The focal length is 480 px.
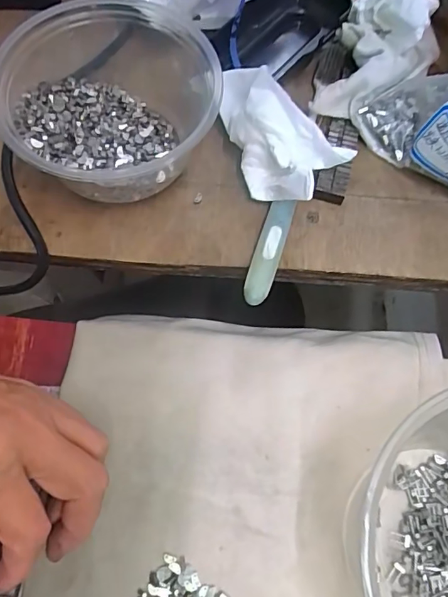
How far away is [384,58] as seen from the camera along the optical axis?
279mm

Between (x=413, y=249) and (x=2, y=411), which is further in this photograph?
(x=413, y=249)

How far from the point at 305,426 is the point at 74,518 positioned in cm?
12.9

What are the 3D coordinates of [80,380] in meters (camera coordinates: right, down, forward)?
(-0.082, 0.046, 0.273)

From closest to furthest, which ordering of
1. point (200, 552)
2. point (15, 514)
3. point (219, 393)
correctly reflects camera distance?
point (15, 514)
point (200, 552)
point (219, 393)

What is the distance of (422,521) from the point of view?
25.8 centimetres

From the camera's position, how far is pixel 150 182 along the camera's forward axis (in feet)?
0.826

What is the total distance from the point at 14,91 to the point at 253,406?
0.211m

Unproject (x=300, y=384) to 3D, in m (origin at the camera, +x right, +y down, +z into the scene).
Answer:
(0.044, 0.050, 0.281)

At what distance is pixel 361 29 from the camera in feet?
0.959

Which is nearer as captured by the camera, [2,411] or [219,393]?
[2,411]

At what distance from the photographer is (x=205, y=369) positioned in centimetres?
27.7

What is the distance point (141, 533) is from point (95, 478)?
0.049 metres

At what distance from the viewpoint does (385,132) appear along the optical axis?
28.9 centimetres

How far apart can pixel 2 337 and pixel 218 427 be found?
0.141 meters

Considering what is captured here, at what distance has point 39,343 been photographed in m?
0.288

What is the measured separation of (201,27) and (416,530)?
0.318 metres

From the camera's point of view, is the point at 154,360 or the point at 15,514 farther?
the point at 154,360

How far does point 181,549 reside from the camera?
0.243 metres

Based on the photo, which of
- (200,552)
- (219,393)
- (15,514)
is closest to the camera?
(15,514)

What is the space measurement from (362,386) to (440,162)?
0.133 metres

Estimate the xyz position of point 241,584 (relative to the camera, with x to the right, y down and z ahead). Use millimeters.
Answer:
(8, 141, 238)

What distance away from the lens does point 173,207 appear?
28.4 centimetres
